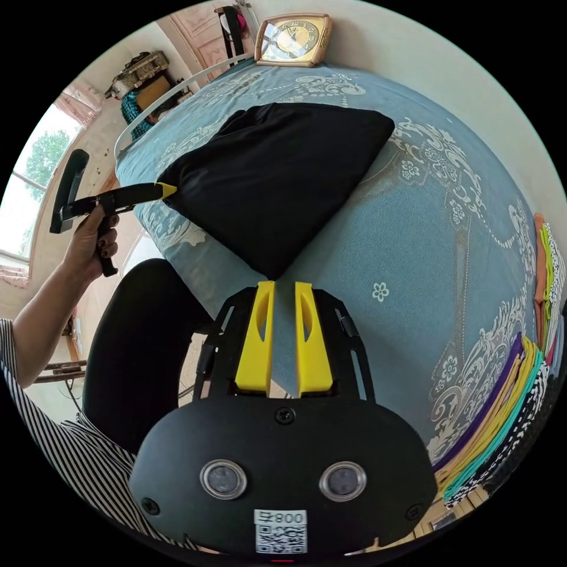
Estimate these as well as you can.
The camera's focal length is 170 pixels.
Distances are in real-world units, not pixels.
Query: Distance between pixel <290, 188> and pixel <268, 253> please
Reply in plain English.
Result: Looks like 130 mm.
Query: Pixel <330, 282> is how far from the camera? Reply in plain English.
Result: Close to 254 mm.
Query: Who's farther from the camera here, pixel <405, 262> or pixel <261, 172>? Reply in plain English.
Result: My answer is pixel <261, 172>.
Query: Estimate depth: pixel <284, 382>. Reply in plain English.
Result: About 248 mm.
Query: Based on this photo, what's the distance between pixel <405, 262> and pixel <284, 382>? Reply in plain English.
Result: Around 284 mm, point to point.
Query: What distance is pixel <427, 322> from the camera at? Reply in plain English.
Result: Around 216 mm.
